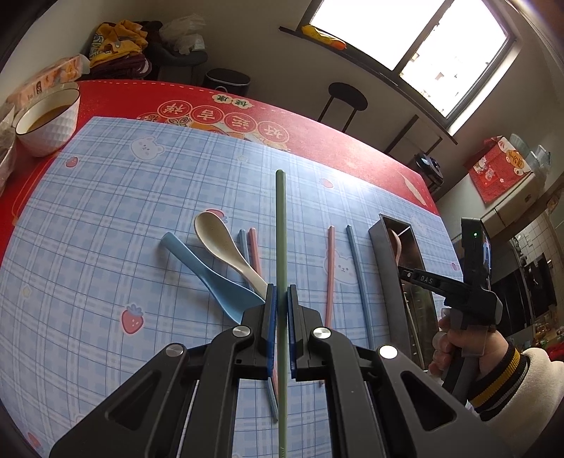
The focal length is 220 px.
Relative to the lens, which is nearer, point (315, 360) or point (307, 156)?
point (315, 360)

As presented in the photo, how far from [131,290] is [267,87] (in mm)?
1221

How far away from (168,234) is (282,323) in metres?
0.167

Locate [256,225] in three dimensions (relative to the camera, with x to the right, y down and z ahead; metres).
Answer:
(-0.031, -0.012, 0.282)

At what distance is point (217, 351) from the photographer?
0.220 feet

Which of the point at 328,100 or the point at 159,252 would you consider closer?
the point at 159,252

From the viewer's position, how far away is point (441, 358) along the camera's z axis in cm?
16.9

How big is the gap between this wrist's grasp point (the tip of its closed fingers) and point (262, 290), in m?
0.093

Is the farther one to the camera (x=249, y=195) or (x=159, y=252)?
(x=249, y=195)

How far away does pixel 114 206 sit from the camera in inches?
8.34

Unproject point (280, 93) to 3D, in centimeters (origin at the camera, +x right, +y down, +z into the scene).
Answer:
(0.3, -80.2, 105.5)

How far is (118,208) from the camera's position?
0.699 feet

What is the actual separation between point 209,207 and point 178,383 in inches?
9.35

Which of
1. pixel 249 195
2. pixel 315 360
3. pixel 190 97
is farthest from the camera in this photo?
pixel 190 97

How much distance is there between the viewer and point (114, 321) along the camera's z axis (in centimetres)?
15.5

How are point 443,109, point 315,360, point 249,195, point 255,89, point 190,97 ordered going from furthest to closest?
point 443,109, point 255,89, point 190,97, point 249,195, point 315,360

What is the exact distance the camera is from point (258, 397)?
0.172 metres

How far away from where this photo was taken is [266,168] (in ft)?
1.147

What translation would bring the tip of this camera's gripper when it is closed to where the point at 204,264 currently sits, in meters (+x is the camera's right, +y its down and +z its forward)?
(-0.076, -0.004, 0.079)

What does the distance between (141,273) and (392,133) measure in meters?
1.611

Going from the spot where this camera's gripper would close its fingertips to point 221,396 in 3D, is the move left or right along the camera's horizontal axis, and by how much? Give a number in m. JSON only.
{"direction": "left", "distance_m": 0.016}

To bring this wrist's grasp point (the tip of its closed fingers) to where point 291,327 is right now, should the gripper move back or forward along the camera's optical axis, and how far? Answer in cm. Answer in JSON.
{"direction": "back", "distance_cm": 4.2}

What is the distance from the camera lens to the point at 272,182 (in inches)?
13.24

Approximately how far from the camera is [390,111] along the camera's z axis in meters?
1.122

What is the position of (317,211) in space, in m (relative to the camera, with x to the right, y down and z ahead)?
(0.060, -0.036, 0.342)

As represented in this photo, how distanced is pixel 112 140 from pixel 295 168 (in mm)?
335

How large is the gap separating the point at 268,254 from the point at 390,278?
0.622ft
